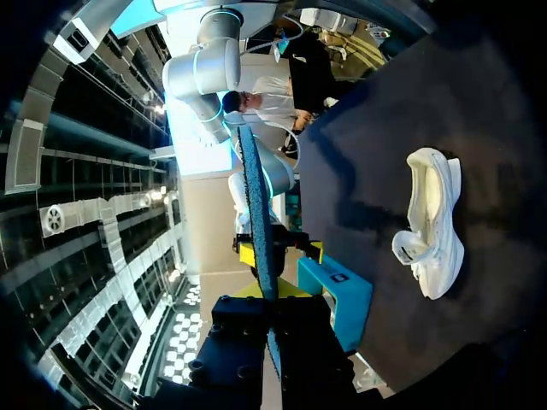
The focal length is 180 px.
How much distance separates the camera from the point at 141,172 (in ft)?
15.33

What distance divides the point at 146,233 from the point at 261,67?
5.73 m

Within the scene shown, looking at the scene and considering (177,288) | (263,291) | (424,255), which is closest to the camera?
(263,291)

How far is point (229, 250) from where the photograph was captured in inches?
101.06

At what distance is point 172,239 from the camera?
19.854 feet

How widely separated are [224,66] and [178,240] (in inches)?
276.05

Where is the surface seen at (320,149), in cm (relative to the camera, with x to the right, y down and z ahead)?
(22.2, -27.4, 78.6)

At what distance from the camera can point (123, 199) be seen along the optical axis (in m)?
3.69

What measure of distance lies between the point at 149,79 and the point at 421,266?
22.807 ft

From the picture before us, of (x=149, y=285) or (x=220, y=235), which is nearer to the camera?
(x=220, y=235)

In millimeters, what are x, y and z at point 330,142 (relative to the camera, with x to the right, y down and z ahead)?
(241, -277, 686)

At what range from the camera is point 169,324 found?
4316 mm

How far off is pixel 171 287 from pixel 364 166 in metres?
7.26

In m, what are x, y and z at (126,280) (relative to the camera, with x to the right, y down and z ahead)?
(-3.751, 1.836, 3.233)

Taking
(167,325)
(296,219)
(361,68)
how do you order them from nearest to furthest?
(361,68)
(296,219)
(167,325)

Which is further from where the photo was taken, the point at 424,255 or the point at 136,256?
the point at 136,256

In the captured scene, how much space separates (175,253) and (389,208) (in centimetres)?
725.1

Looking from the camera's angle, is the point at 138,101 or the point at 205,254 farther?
the point at 138,101

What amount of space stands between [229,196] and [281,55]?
6.834 feet

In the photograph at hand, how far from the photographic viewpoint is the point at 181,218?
6.09 m

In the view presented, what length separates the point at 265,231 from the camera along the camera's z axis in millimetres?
83

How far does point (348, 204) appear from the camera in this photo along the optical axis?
612 mm

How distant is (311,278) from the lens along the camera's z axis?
818mm
